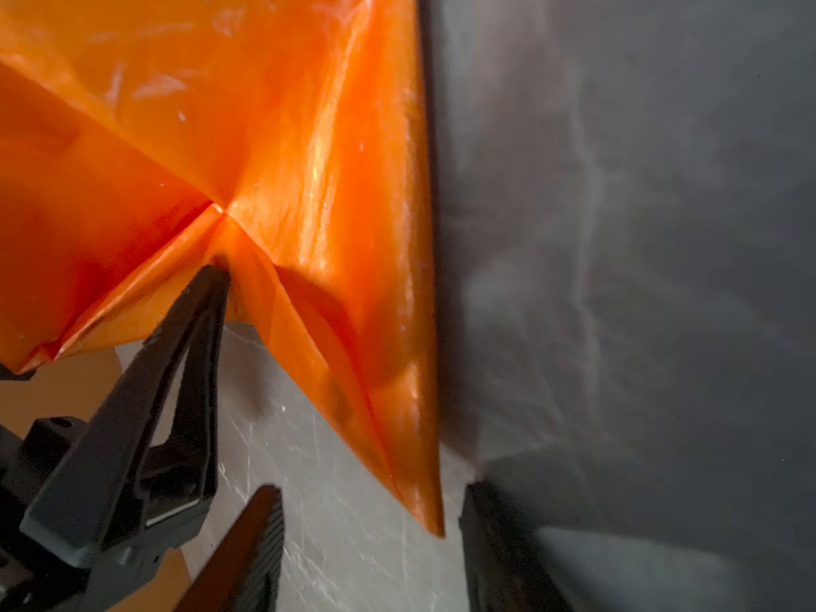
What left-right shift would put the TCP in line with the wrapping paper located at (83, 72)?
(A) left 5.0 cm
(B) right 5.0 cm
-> (A)
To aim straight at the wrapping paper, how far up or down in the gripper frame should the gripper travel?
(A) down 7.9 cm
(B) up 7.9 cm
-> (B)
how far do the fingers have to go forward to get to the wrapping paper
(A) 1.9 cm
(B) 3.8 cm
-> (A)
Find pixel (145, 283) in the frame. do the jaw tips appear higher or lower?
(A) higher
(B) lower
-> (B)
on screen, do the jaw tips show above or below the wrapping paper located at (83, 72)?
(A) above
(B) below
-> (B)
